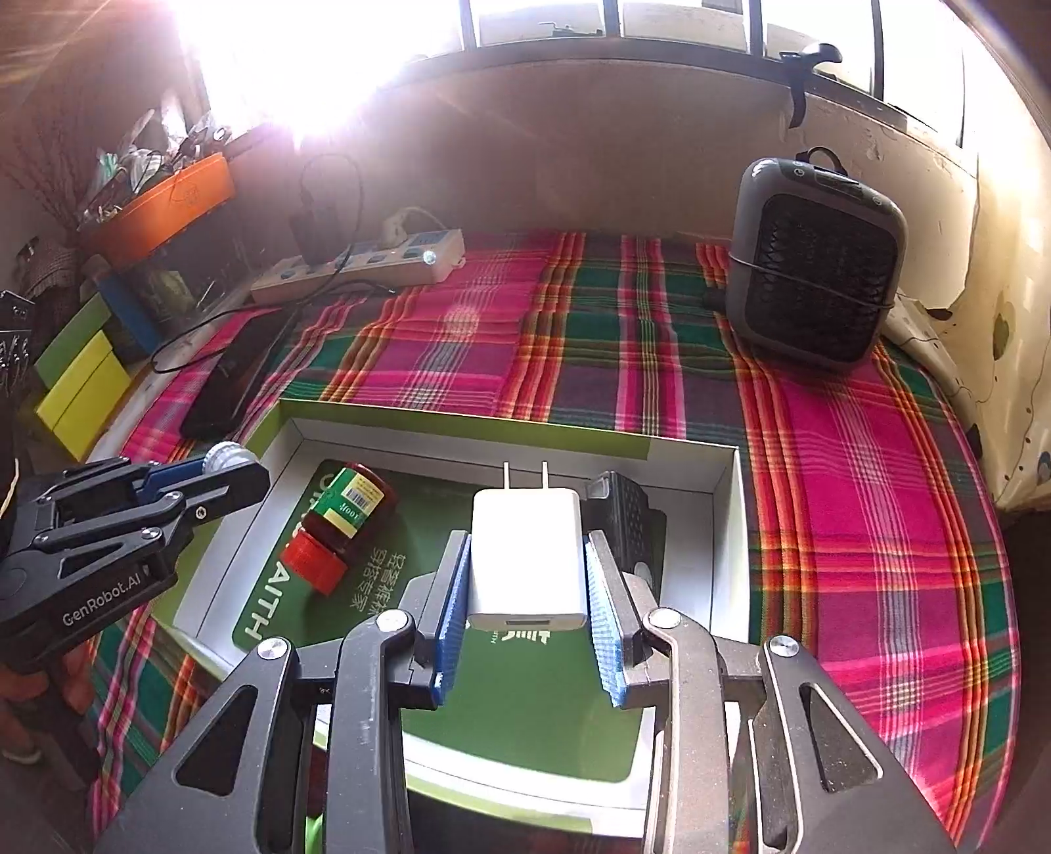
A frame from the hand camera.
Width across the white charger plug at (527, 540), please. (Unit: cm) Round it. 3
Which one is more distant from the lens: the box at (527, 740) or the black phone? black phone
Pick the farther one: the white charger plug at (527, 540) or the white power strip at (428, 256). white power strip
